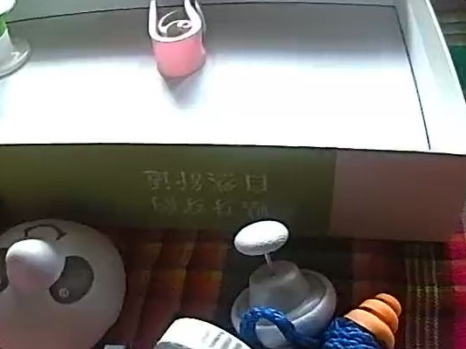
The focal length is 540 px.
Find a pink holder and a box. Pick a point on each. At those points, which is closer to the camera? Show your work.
Pink holder: pixel (178, 41), depth ≈ 20.2 cm
Box: pixel (26, 184), depth ≈ 15.3 cm
Depths: 15.3 < 20.2
Closer: box
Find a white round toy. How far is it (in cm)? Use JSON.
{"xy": [50, 293], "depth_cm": 13.3}
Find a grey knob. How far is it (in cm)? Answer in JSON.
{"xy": [283, 293], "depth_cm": 12.0}
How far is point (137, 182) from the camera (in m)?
0.14
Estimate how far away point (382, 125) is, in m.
0.18
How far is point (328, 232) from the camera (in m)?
0.15
